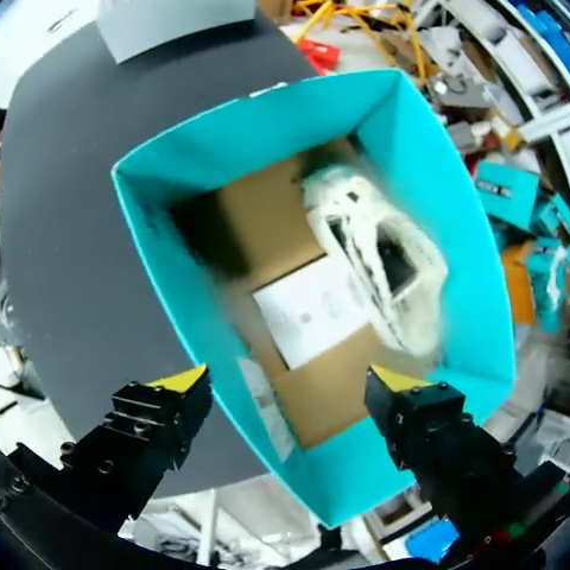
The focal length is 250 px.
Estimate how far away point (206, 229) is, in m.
0.29
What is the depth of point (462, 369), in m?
0.29
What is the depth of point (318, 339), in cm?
32.2
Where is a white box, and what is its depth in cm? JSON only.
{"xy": [311, 309], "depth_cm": 32.0}
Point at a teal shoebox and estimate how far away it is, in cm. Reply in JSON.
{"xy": [343, 475], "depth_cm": 24.5}
